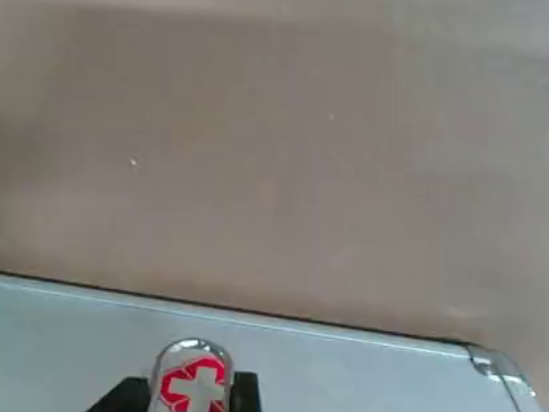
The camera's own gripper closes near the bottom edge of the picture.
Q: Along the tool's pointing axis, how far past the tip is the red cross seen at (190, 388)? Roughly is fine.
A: 14 millimeters
